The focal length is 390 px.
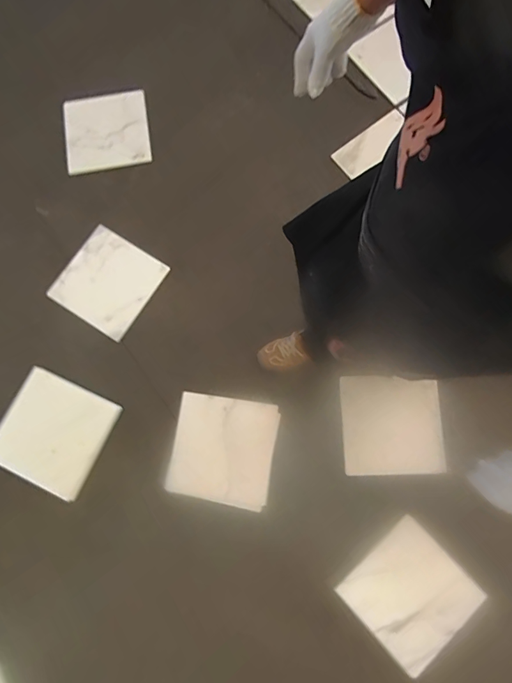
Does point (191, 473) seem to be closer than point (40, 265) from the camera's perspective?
Yes

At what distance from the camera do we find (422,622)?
1129mm

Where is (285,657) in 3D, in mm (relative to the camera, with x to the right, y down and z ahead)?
(141, 1541, 1893)

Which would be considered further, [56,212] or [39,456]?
[56,212]

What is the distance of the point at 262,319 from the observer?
1767 millimetres

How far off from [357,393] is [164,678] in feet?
5.85

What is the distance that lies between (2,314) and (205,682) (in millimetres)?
2020

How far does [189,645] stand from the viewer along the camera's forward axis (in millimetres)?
2023

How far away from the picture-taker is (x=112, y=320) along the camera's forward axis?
4.655 feet

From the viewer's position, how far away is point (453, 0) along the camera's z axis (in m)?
0.27

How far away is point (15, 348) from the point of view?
2007mm

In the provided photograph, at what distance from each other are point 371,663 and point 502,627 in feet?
1.94

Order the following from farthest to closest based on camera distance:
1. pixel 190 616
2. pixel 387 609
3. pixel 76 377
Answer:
1. pixel 190 616
2. pixel 76 377
3. pixel 387 609

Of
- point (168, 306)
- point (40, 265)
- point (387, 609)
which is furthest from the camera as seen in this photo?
point (40, 265)

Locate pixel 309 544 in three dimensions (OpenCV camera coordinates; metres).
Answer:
(0.308, 1.176, 2.247)

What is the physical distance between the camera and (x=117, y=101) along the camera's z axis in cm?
169.9

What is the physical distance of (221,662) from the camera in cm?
195.2

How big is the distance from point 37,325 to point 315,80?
1947 mm

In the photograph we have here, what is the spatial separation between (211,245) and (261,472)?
1494mm

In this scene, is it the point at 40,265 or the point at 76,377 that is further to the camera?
the point at 40,265

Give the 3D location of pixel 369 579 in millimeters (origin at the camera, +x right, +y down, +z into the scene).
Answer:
(347, 727, 1184)

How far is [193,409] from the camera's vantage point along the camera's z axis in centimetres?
121.4

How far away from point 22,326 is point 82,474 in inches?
43.78
